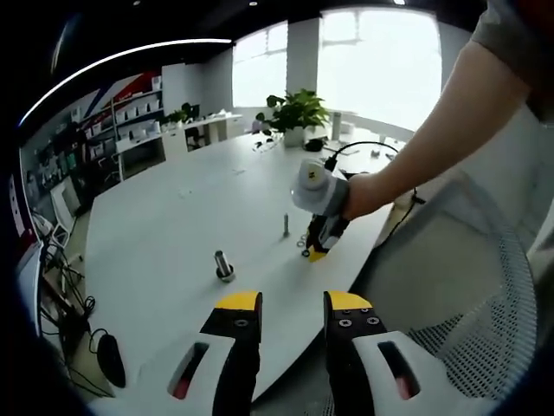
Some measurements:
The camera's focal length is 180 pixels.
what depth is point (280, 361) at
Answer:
Roughly 19.7 centimetres.
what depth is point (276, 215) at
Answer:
Roughly 48.6 centimetres.
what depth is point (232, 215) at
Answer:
Roughly 48.1 centimetres.
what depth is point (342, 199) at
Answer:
Roughly 26.0 centimetres.
